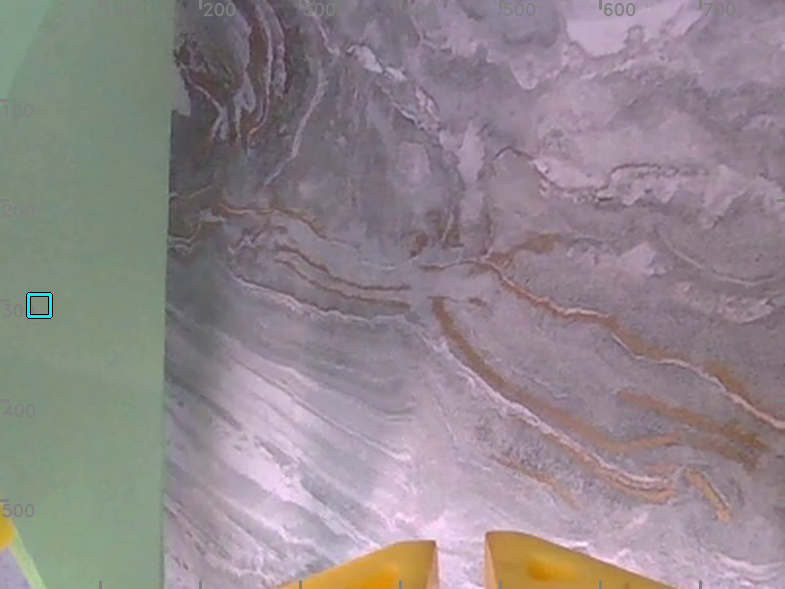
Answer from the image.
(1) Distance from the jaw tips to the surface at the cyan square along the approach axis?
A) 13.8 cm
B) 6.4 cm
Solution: B
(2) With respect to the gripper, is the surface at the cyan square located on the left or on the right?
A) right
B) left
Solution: B
